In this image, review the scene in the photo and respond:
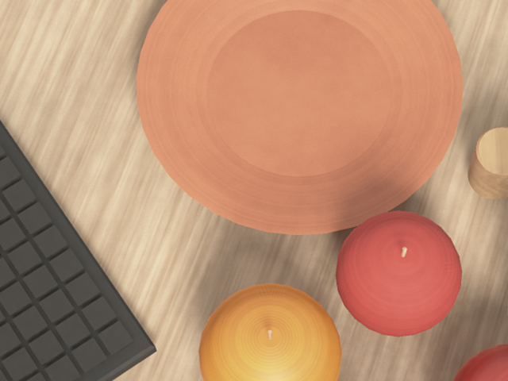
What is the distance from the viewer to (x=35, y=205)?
35.92 inches

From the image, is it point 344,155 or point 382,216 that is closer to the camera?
point 382,216

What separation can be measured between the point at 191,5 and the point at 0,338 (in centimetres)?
25.6

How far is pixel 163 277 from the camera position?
91.1cm

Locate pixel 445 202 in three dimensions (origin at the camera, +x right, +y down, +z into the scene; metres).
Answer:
(0.123, 0.007, 0.927)

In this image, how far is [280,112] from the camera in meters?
0.948

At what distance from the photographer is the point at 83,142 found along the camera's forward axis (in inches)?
37.26

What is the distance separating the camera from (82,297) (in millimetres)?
890

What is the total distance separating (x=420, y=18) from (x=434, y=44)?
0.021 meters

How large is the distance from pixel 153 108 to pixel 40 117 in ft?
0.255

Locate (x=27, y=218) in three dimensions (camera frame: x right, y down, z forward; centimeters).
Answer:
(-14.3, 1.8, 90.9)

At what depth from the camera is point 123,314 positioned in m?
0.888

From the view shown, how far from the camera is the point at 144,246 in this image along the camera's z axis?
91.9 centimetres

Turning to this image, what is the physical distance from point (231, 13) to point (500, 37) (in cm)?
18.2

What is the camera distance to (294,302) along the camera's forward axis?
2.724 ft

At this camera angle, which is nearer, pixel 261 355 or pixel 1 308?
pixel 261 355

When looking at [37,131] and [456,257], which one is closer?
[456,257]
